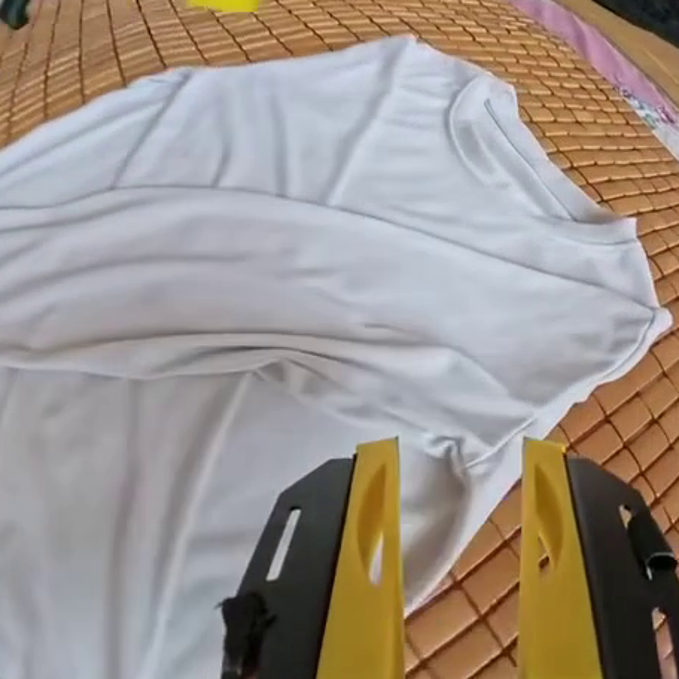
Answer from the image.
how much behind point x=264, y=371 is point x=236, y=241
Reply in plain English.
Answer:
My estimate is 3.7 centimeters.
Less than 19 centimeters between the lens and point x=375, y=317?
Answer:
No
Pick the farther one: point x=375, y=633 or point x=496, y=195. Reply in plain English.
Answer:
Point x=496, y=195 is the farther one.
Depth estimate for point x=252, y=116, please. Reply in plain English.
Answer:
Roughly 33.3 centimeters.
I need to know if point x=222, y=119 is closer than 18 centimeters to the camera.
Answer:
No
Report the point-to-point distance between point x=375, y=633 and point x=222, y=119. Reply in plain English.
Answer:
About 36.9 centimeters, straight-line.
